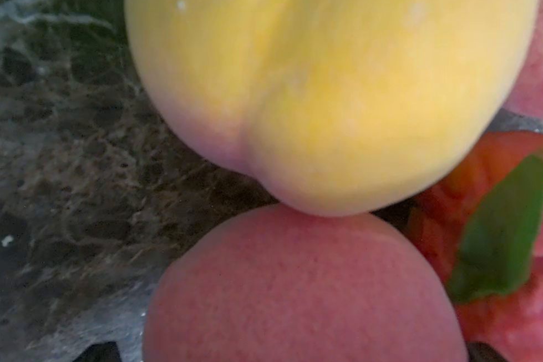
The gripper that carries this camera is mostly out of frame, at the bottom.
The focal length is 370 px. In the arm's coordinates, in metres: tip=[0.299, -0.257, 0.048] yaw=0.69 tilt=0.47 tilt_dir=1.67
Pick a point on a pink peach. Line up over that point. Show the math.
Pink peach: pixel (304, 336)
Going straight down, the gripper lands at: (288, 360)
Offset right in the image ≈ -0.004 m
Offset up in the image ≈ 0.020 m
Image right, in the arm's axes = (cos(yaw), sin(yaw)) = (cos(0.69), sin(0.69)) = (0.771, 0.637)
Image up, in the arm's axes = (-sin(yaw), cos(yaw)) = (-0.637, 0.771)
Move = offset right × image right + offset up × image up = -0.004 × (0.771, 0.637) + 0.020 × (-0.637, 0.771) = (-0.016, 0.013) m
Goal = tip + move = (0.299, -0.257) + (-0.016, 0.013) = (0.283, -0.244) m
Distance to move = √((-0.016)² + 0.013²) = 0.021 m
Lined up before the move (within 0.02 m)? 0.021 ≥ 0.02, so no
